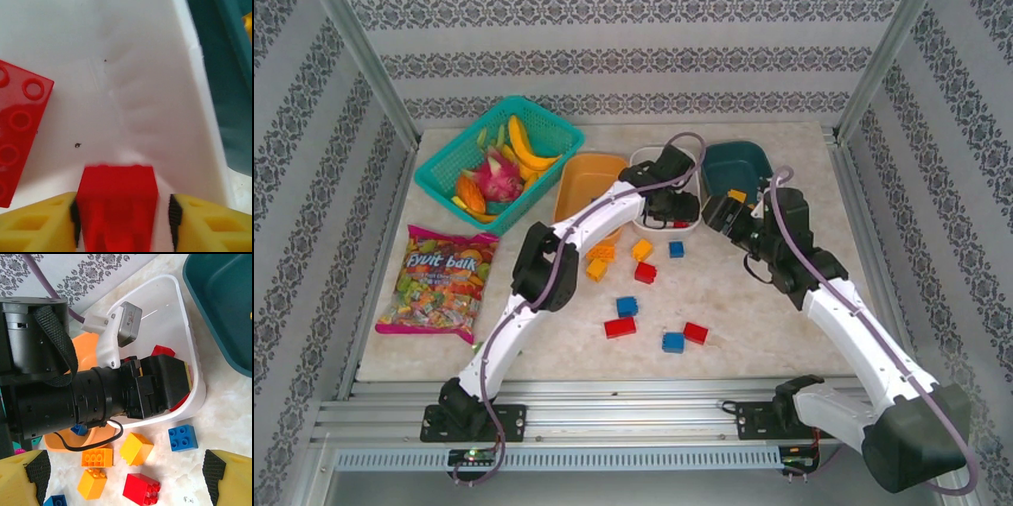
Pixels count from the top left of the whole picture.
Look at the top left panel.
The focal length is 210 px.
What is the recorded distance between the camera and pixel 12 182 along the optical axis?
0.094m

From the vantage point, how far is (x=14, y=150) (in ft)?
0.309

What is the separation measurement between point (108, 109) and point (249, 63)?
3.06 inches

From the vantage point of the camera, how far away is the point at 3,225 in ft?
0.204

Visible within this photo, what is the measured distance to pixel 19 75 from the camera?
0.310ft

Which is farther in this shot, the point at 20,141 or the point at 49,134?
the point at 49,134

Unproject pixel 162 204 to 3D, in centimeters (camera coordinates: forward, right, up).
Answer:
(14.3, 2.5, -5.4)

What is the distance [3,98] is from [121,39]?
0.238 ft

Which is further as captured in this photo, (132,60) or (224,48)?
(132,60)

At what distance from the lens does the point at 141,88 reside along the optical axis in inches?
4.80

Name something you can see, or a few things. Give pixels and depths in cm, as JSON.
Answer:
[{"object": "red brick", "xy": [116, 201], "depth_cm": 7.8}]

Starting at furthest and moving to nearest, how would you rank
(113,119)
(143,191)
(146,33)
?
(113,119) → (146,33) → (143,191)

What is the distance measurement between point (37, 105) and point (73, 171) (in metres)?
0.045

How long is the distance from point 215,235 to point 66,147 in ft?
0.292

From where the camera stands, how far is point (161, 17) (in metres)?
0.095

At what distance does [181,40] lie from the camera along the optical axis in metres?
0.090

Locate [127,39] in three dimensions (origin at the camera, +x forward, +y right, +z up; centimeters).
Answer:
(12.0, 0.1, 5.0)

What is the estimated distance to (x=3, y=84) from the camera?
0.301 ft
